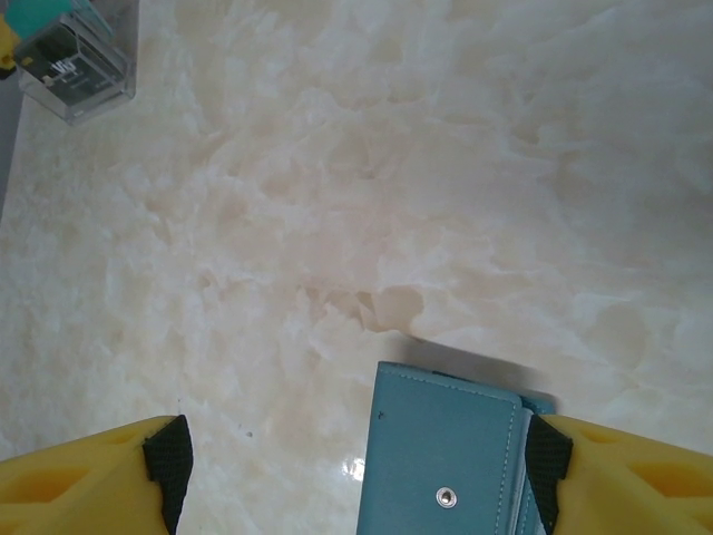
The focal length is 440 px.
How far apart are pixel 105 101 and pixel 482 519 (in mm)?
443

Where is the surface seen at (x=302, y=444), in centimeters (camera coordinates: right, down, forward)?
(-3.2, 10.2, 25.8)

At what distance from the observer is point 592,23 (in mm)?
195

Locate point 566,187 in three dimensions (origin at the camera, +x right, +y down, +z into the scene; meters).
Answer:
(0.094, -0.038, 0.195)

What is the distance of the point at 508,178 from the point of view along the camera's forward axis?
20.9 centimetres

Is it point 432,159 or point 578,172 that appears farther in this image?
point 432,159

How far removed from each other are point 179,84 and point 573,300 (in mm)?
327

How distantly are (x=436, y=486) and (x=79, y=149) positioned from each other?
1.434ft

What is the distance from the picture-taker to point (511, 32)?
213 mm

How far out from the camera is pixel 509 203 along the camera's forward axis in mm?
207

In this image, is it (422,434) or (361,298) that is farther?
(361,298)

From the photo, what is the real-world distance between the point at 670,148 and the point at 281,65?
0.23m

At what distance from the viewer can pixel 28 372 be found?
0.44 meters

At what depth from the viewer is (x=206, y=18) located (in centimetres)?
33.7

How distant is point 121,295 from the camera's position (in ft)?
1.20

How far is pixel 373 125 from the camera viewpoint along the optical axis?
25.0 centimetres

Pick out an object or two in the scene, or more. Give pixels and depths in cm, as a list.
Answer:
- blue card holder (447, 457): 19.5 cm
